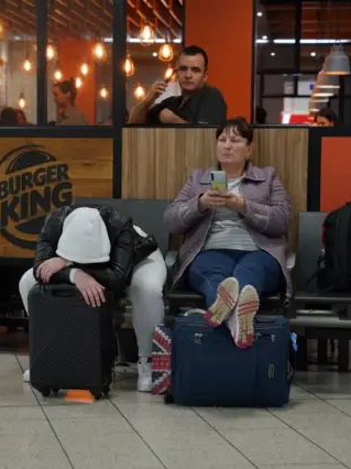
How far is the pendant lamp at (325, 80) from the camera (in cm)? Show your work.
Edge pixels: (313, 85), (339, 85)
Real span: about 32.8 cm
Span in pixels = 339 - 313 = 26 px
Focal length: about 1010 px
Depth = focal length * real span / span in pixels = 1010 * 32.8 / 26 = 1274.2 cm
